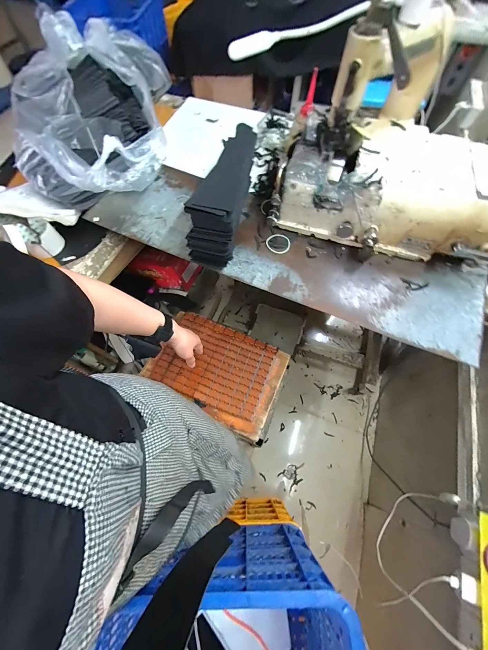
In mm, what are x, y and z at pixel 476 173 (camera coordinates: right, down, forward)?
(452, -295, 493)

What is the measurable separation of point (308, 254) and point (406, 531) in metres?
0.86

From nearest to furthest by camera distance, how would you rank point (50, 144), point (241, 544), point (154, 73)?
point (50, 144) < point (241, 544) < point (154, 73)

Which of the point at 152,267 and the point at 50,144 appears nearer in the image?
the point at 50,144

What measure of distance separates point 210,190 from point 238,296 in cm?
96.8

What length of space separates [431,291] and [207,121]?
822 mm

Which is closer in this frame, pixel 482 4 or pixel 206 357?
pixel 206 357

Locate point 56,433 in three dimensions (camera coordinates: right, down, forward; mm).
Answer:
(-117, 68, 158)

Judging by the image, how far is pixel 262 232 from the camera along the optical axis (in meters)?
0.61

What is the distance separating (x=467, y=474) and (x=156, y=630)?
2.404 ft

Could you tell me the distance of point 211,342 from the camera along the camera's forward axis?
0.69m

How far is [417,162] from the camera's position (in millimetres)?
502

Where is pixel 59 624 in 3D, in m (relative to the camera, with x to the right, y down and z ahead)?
(-0.104, 0.169, 0.143)

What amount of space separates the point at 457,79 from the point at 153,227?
6.308ft

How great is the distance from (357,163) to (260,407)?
1.860 ft

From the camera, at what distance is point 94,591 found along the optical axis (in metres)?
0.19

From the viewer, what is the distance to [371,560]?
0.81 metres

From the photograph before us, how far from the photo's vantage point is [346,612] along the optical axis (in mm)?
364

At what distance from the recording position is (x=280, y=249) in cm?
59.2

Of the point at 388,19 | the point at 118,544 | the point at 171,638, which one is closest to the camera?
the point at 118,544

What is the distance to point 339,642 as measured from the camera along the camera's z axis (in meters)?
0.40

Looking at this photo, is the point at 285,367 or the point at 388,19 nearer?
the point at 388,19

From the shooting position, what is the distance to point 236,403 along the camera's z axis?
2.036 ft
